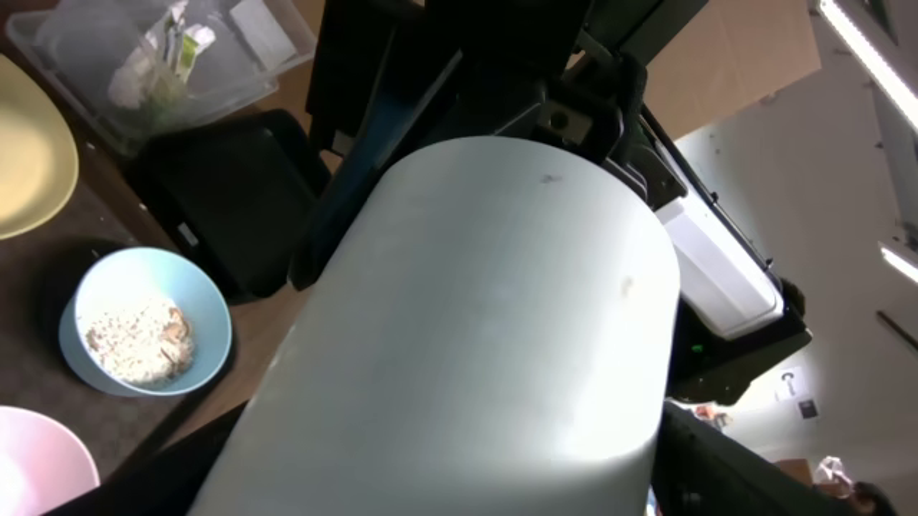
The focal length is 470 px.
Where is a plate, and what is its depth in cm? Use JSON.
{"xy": [39, 164], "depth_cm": 36.3}
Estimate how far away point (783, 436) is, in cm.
355.7
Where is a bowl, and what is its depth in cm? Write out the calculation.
Location: (138, 273)
Opposite edges: (145, 248), (145, 394)
Apparent span = 394 - 248 = 146 px
Real span: about 11.4 cm
Distance = focal length * real span / apparent span = 470 * 11.4 / 146 = 36.7 cm
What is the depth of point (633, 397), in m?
0.08
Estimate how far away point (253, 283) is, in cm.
51.3
